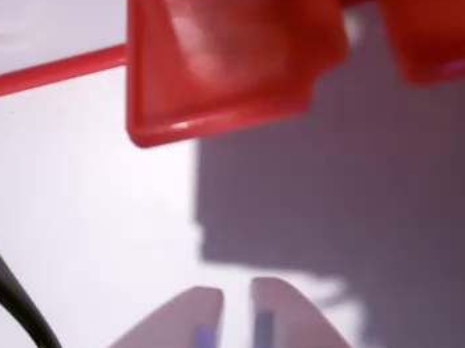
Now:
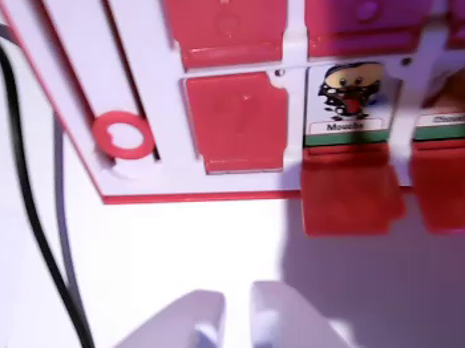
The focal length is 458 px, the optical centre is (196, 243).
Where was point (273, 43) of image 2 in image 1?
out of view
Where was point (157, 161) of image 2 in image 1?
out of view
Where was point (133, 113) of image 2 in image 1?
out of view
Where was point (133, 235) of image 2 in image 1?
[51, 147]
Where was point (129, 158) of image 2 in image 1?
out of view
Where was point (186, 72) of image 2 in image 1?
out of view
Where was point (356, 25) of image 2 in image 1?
out of view
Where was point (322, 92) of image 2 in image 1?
out of view
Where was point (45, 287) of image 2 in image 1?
out of view
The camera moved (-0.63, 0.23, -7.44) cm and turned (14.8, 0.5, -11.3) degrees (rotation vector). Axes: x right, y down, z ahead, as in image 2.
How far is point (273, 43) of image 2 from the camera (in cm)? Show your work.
Match in image 1: out of view, so can't triangulate
Depth ≈ 11.2 cm
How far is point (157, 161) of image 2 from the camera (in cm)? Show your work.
Match in image 1: out of view, so can't triangulate
Depth ≈ 15.5 cm
